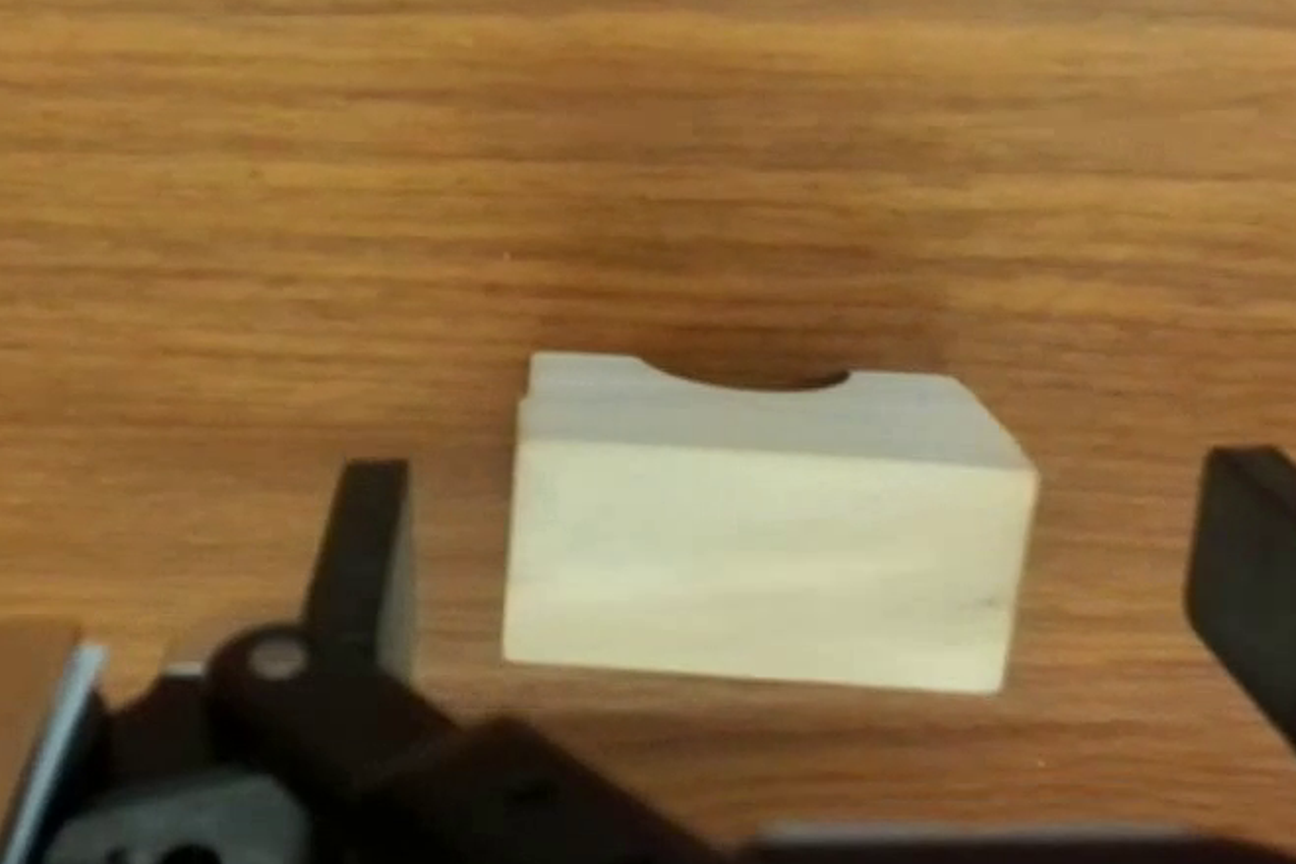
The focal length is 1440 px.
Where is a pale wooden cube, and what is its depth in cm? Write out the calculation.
Pixel: (771, 536)
Endpoints: (514, 504), (1026, 539)
Apparent size = sqrt((1026 - 514)^2 + (539 - 504)^2) = 513 px
Real size ≈ 6.1 cm
Depth = focal length * real size / apparent size = 1440 * 6.1 / 513 = 17.1 cm
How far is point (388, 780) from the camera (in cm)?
9.2
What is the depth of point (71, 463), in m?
0.221
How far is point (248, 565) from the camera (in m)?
0.226
